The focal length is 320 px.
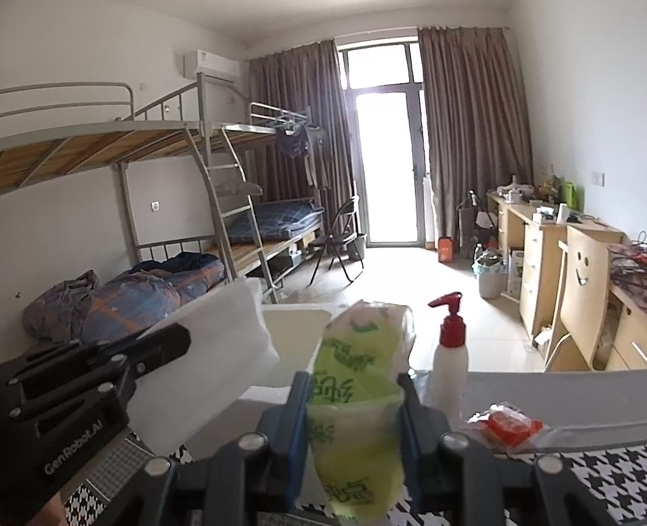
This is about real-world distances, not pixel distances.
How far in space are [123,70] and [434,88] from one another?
3163 millimetres

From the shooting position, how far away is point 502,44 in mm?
2624

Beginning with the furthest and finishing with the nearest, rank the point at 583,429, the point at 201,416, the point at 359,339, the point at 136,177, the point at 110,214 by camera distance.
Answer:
the point at 136,177 > the point at 110,214 > the point at 583,429 > the point at 201,416 > the point at 359,339

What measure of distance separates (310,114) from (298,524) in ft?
12.901

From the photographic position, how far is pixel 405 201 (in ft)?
12.308

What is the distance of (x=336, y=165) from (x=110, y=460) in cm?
366.5

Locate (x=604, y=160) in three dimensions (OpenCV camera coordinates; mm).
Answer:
(1711, -715, 1347)

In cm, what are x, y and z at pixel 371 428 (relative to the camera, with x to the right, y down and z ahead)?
(1.4, 4.9, 8.6)

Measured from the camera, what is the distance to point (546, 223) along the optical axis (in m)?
1.425

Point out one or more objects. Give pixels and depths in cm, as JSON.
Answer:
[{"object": "green tissue pack", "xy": [357, 414], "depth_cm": 8.7}, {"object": "desk", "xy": [613, 399], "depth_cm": 29.6}, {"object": "pump bottle", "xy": [450, 357], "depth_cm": 28.4}, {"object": "red packet", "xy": [509, 425], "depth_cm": 30.2}]

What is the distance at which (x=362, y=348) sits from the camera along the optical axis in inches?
4.33

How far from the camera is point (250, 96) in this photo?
3810 millimetres

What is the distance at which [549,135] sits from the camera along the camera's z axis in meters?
2.277

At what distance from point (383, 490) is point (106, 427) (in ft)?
0.357

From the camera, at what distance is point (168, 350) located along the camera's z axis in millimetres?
156

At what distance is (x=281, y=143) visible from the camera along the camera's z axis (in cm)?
285.0

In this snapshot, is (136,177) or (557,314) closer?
(557,314)

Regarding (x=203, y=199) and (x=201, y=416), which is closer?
(x=201, y=416)
